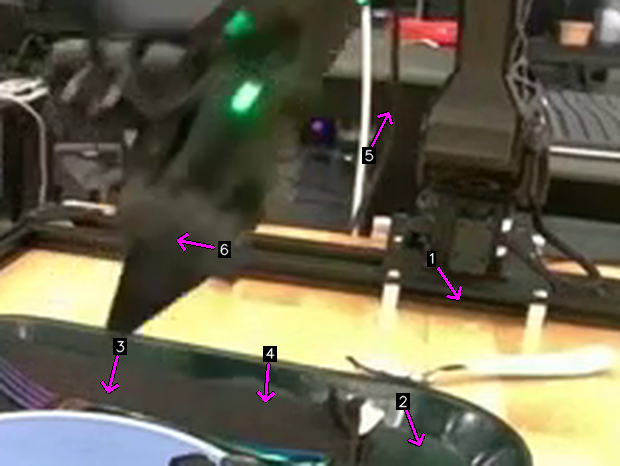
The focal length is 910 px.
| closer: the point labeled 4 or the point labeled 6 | the point labeled 6 |
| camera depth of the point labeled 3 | 51.3 cm |
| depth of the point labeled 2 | 51.0 cm |
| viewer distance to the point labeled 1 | 74.7 cm |
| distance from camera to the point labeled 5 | 106.4 cm |
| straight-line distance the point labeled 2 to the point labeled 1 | 25.1 cm |
